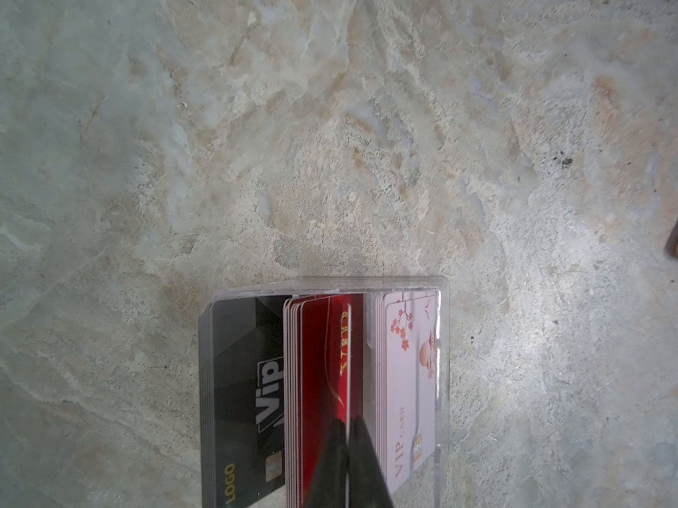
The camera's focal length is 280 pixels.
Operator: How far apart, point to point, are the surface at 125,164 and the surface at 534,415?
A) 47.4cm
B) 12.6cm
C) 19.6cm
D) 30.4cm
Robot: D)
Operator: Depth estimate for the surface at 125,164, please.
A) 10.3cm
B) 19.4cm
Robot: B)
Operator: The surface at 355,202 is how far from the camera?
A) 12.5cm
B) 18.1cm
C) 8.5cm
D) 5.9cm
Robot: B)
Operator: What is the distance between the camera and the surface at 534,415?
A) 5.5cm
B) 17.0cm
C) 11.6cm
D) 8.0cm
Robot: B)
